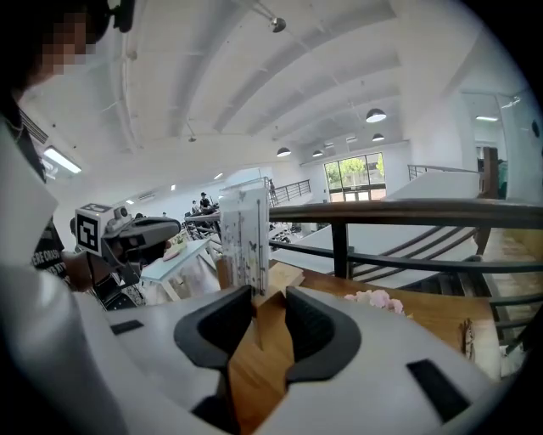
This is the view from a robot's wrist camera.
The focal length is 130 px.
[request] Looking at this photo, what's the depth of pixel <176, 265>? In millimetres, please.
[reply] Approximately 980 mm
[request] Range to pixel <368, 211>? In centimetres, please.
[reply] Approximately 36.4 cm
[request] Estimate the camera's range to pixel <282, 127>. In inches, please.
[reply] Approximately 177.6 in
